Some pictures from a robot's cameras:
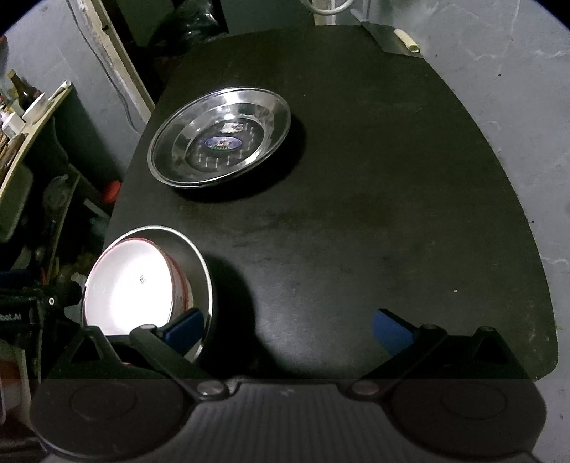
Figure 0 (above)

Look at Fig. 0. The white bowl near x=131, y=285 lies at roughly 15.7 centimeters from the camera.
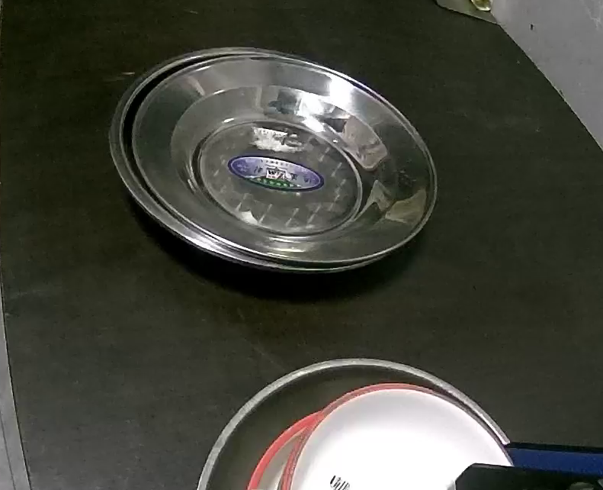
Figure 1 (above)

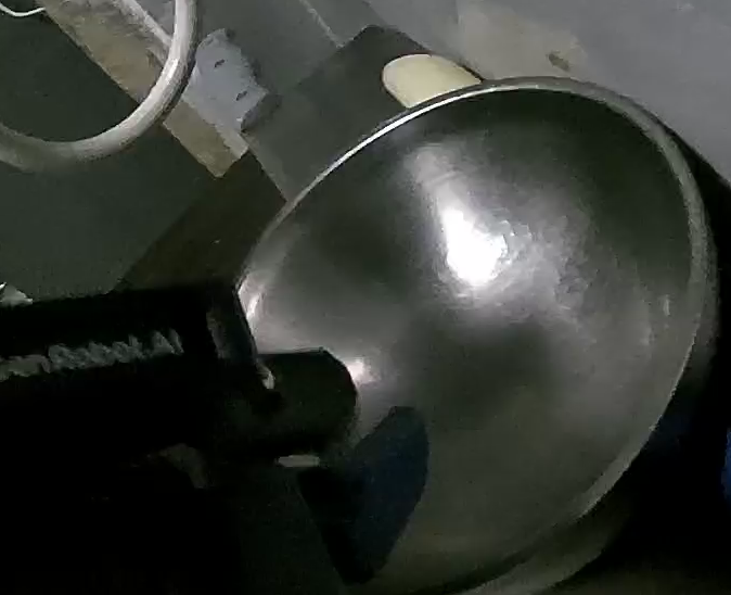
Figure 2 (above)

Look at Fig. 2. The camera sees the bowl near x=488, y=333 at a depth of 17.4 centimeters.
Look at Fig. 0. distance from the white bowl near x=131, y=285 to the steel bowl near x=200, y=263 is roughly 5.2 centimeters
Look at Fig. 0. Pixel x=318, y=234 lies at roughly 22.8 centimeters from the camera.
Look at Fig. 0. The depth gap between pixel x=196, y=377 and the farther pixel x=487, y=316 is 11.5 centimeters.
